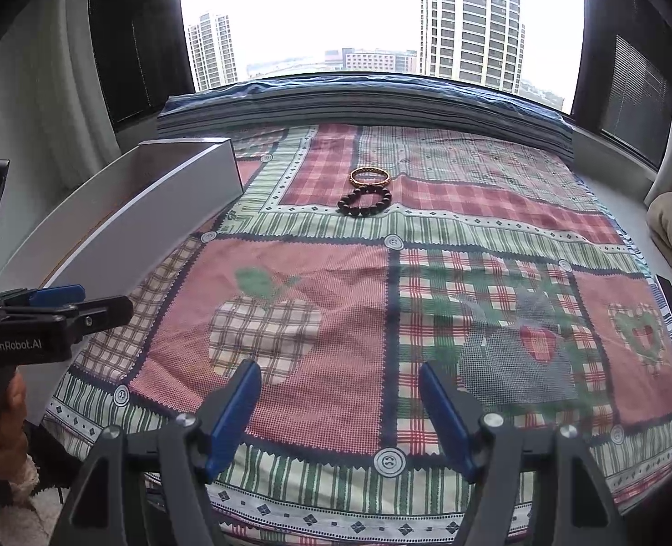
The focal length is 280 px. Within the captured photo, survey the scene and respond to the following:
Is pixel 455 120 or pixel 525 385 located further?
pixel 455 120

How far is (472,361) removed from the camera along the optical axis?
215mm

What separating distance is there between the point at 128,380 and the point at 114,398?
0.026 meters

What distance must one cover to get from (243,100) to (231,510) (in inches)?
31.54

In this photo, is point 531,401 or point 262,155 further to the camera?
point 262,155

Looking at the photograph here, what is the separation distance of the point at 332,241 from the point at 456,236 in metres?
0.154

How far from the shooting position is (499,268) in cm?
28.6

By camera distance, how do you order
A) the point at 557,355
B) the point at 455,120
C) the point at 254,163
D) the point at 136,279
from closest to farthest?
1. the point at 557,355
2. the point at 136,279
3. the point at 254,163
4. the point at 455,120

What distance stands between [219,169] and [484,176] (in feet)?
1.471

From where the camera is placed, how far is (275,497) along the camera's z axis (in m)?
0.144

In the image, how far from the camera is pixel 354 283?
11.20 inches

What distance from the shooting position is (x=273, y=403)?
0.670ft

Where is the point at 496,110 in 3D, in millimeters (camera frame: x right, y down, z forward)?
(392, -408, 520)

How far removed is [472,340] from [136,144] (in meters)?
1.089

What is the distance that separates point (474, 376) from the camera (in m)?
0.205

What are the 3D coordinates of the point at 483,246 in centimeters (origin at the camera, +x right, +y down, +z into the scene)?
(18.5, -3.5, 31.5)

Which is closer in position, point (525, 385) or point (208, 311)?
point (525, 385)

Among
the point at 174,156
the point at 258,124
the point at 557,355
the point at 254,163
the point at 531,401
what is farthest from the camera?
the point at 258,124

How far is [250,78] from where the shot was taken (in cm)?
71.0

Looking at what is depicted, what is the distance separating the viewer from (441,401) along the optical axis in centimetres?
8.6

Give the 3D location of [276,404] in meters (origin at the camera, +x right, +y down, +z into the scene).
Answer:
(-0.048, 0.105, 0.204)

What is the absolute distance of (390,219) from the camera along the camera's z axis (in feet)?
1.149

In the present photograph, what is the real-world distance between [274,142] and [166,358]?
0.504 meters
